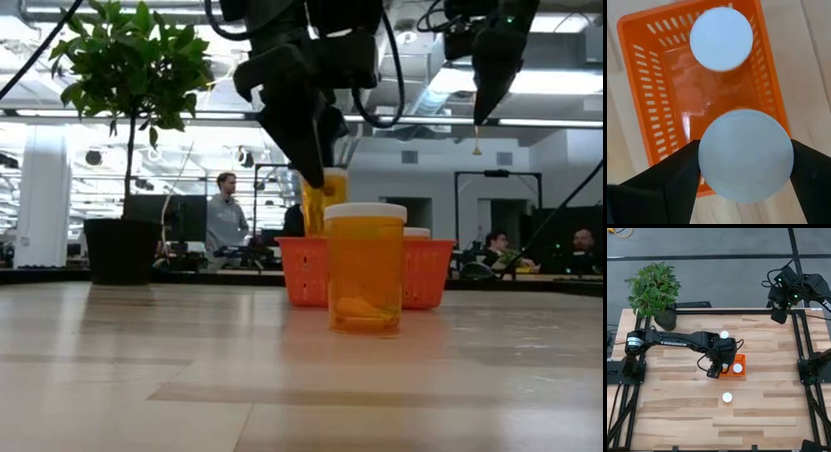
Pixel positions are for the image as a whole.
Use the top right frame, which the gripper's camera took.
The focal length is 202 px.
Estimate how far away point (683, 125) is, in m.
0.21
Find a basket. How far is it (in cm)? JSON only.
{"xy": [662, 106], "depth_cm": 19.0}
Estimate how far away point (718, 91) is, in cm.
21.2
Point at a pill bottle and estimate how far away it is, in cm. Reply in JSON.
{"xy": [745, 155], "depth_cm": 9.3}
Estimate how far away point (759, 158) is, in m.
0.09
